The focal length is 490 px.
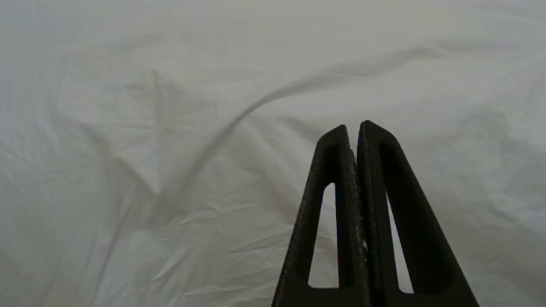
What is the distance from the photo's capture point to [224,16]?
0.397 metres

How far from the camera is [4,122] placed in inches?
15.64

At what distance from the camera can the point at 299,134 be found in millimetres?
353

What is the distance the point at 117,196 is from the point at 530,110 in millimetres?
322

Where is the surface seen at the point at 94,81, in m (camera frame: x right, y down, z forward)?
(-0.138, -0.056, 0.387)

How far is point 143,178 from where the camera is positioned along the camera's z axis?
0.378 metres

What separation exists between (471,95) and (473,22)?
0.070m

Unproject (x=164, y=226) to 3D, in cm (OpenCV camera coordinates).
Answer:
(-8.8, 6.0, 40.3)

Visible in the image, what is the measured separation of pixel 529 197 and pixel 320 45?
19.4 cm

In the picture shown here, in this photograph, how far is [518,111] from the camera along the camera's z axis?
1.146 ft

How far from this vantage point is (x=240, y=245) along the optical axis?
0.394 m

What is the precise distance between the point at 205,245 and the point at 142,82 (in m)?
0.139

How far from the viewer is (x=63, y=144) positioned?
38.3 centimetres

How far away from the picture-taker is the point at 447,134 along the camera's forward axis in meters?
0.349

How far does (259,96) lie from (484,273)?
0.221 metres

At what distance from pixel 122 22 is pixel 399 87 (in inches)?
8.97

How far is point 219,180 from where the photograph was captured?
37.4cm

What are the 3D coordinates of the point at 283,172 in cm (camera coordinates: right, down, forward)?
(0.8, 1.4, 35.7)
